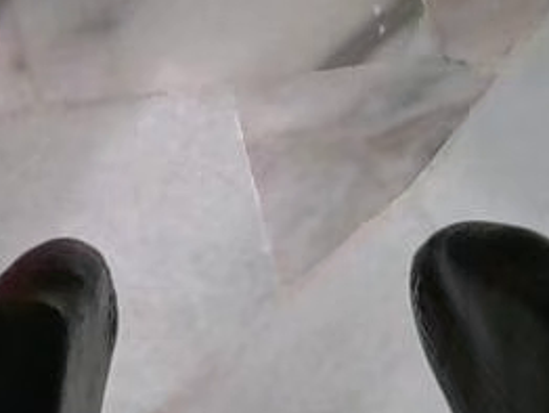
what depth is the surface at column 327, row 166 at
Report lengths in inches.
Approximately 27.1 in
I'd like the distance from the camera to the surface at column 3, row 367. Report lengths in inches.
Approximately 2.6 in
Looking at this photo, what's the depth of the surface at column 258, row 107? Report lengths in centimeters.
Approximately 69.4 cm
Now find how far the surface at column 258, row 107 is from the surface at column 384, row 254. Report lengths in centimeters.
Approximately 15.3 cm
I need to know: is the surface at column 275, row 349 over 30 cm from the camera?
Yes
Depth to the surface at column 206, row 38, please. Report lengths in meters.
Approximately 0.700 m
